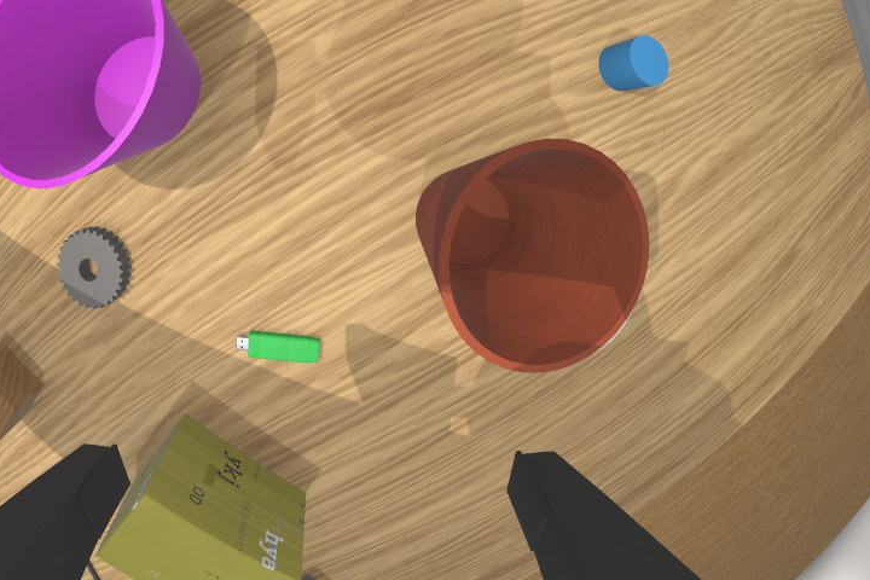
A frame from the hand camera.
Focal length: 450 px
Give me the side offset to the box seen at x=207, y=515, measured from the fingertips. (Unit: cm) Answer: left by 6.8 centimeters
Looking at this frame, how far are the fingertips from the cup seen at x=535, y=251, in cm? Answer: 15.7 centimeters
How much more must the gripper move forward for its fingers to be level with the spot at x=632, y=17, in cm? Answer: 17.2 centimeters
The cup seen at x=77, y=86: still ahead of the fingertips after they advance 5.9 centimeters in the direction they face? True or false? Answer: true
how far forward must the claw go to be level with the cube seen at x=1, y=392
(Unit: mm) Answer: 115 millimeters
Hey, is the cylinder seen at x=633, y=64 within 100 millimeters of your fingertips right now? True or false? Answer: false
